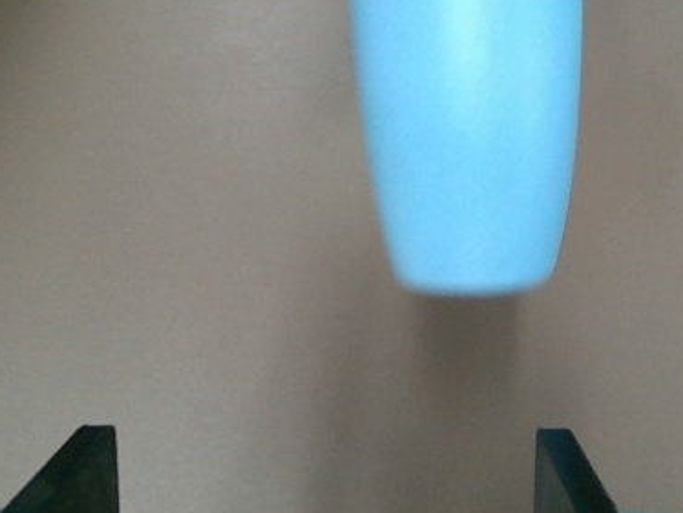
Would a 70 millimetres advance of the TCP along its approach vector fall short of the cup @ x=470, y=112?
Yes
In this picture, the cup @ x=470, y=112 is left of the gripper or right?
Right
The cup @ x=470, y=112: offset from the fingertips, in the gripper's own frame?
Right by 46 millimetres / up by 76 millimetres / forward by 112 millimetres
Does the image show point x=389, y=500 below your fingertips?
Yes
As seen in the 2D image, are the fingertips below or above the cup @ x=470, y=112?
Below
